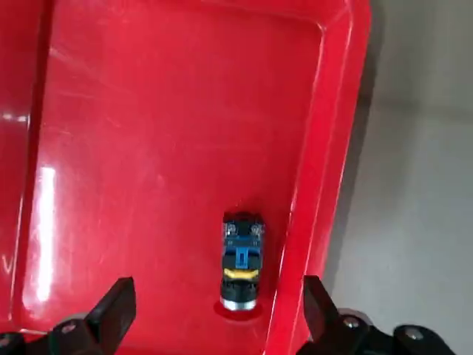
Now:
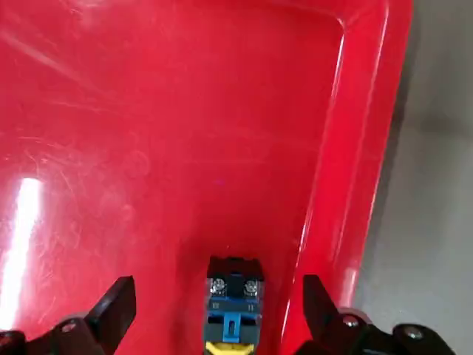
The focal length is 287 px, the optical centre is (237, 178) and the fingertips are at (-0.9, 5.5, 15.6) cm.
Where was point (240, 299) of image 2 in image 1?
[247, 237]
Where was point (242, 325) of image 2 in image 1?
[249, 256]
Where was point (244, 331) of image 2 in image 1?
[251, 260]
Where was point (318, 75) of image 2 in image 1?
[303, 69]
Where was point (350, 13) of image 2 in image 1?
[326, 20]
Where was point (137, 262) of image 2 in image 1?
[170, 218]
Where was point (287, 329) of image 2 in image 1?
[283, 269]
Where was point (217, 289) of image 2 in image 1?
[230, 231]
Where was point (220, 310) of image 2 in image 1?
[233, 246]
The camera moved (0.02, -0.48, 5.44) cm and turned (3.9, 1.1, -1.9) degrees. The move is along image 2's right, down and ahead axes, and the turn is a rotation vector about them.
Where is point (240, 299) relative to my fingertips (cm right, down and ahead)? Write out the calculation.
Same point in image 1: (247, 237)
Lens distortion: small
With the camera's turn undone = (247, 237) rotated by (-3.9, -1.1, 1.9) degrees = (239, 258)
Shift in y = 258 - 299 = -41 px
Pixels from centre = 258 - 178 = 80 px
Depth = (focal length * move down - pixels from centre * move ahead) / shift = (287 * (-0.48) - 80 * 5.44) / (-41) = (-137.76 - 435.2) / (-41) = -572.96 / (-41) = 14.0 cm
Right of the camera = (x - centre x) * depth / focal length = (240 - 237) * 14.0 / 287 = 0.1 cm
Down from the camera = (y - centre y) * depth / focal length = (299 - 178) * 14.0 / 287 = 5.9 cm
From the fingertips = (right, down, depth) - fingertips = (0.1, 5.9, 14.0) - (-0.9, 5.5, 15.6) = (1.0, 0.4, -1.6) cm
Between the fingers? yes
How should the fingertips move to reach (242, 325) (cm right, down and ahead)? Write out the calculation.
Same point in image 1: (249, 256)
Lens distortion: small
With the camera's turn undone = (249, 256) rotated by (-3.9, -1.1, 1.9) degrees = (241, 278)
Shift in y = 278 - 325 = -47 px
Pixels from centre = 278 - 178 = 100 px
Depth = (focal length * move down - pixels from centre * move ahead) / shift = (287 * (-0.48) - 100 * 5.44) / (-47) = (-137.76 - 544) / (-47) = -681.76 / (-47) = 14.5 cm
Right of the camera = (x - centre x) * depth / focal length = (242 - 237) * 14.5 / 287 = 0.3 cm
Down from the camera = (y - centre y) * depth / focal length = (325 - 178) * 14.5 / 287 = 7.4 cm
From the fingertips = (right, down, depth) - fingertips = (0.3, 7.4, 14.5) - (-0.9, 5.5, 15.6) = (1.2, 1.9, -1.1) cm
Between the fingers? no
